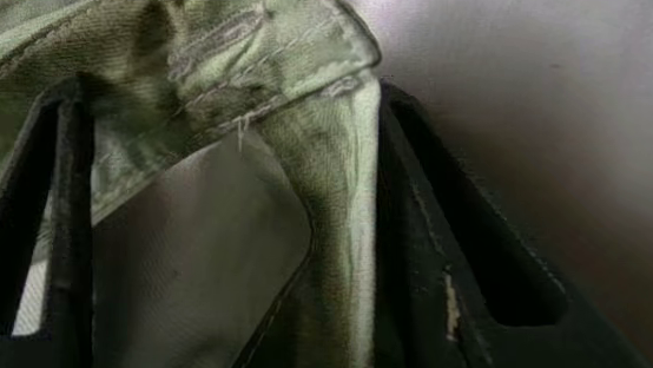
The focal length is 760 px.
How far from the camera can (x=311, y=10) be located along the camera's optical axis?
0.287ft

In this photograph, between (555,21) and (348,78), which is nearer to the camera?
(348,78)

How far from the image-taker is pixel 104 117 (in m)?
0.10

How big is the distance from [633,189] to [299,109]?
5.9 centimetres

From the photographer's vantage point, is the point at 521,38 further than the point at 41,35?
Yes

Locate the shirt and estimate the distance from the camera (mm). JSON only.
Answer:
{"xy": [224, 31], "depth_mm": 92}

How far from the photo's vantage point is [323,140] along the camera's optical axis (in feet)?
0.29

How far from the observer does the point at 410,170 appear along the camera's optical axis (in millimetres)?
79

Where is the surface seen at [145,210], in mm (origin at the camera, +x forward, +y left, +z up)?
(98, 24, -4)

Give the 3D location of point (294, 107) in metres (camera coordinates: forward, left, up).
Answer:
(0.091, 0.004, 0.009)

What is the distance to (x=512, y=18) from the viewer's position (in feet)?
0.41

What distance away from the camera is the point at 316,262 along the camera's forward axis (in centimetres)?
9.3

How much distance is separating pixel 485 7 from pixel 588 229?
0.04 meters

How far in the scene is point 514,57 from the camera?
12.6 cm

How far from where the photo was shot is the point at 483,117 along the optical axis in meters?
0.13

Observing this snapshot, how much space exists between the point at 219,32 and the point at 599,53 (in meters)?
0.06

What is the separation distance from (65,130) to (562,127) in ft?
0.26
